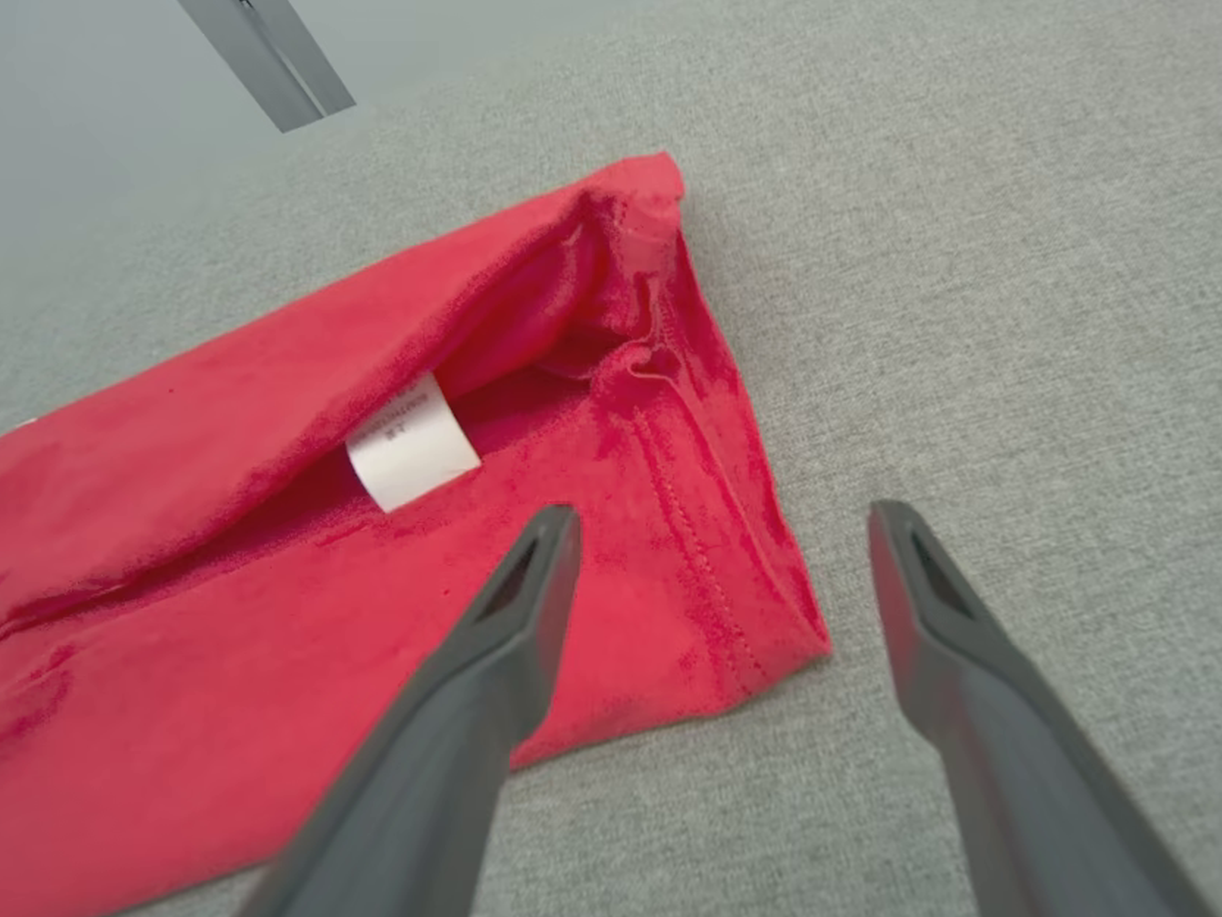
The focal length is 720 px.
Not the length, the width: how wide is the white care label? Approximately 28 mm.
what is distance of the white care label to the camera About 180 mm.
